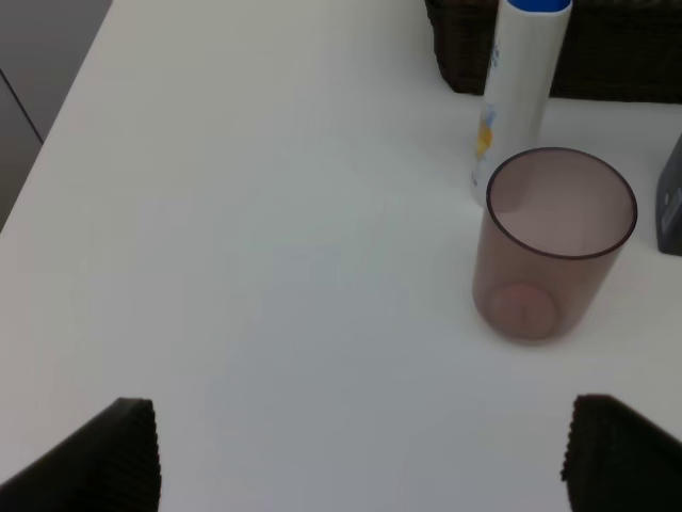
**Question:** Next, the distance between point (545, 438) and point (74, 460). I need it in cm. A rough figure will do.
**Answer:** 30 centimeters

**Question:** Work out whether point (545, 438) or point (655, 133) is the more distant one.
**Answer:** point (655, 133)

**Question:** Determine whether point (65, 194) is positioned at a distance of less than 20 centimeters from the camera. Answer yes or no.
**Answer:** no

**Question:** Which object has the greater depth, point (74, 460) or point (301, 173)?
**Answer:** point (301, 173)

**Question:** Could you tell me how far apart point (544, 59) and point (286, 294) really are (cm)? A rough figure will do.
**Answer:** 21 centimeters

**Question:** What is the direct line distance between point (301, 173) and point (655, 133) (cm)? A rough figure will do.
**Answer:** 26 centimeters

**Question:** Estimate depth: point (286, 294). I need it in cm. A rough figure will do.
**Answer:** 41 centimeters

